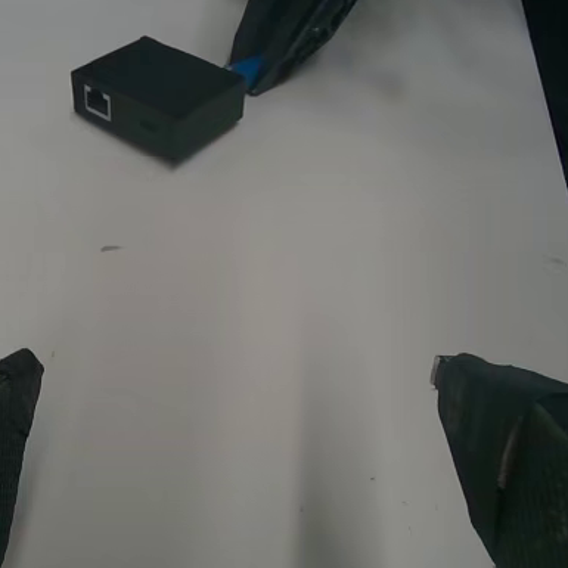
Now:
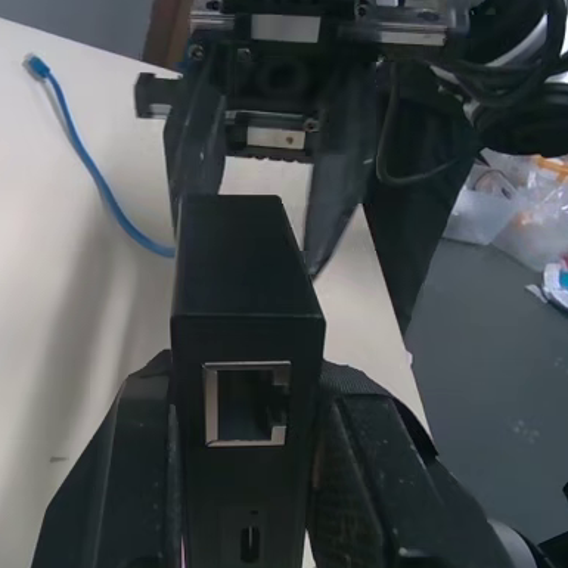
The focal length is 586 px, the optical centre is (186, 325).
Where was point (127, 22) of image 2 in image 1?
out of view
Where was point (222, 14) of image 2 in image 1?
out of view
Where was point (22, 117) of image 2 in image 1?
out of view
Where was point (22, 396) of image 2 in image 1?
[71, 193]
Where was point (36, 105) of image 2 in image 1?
out of view
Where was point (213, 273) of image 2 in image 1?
on the gripper
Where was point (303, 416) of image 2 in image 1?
on the gripper
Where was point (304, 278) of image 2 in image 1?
on the gripper
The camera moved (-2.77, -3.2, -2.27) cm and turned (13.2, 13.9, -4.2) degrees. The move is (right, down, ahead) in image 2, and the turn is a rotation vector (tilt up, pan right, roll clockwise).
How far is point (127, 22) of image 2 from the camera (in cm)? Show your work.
In image 1: out of view, so can't triangulate
Depth: about 89.2 cm
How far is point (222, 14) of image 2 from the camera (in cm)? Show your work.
In image 1: out of view, so can't triangulate
Depth: about 15.9 cm
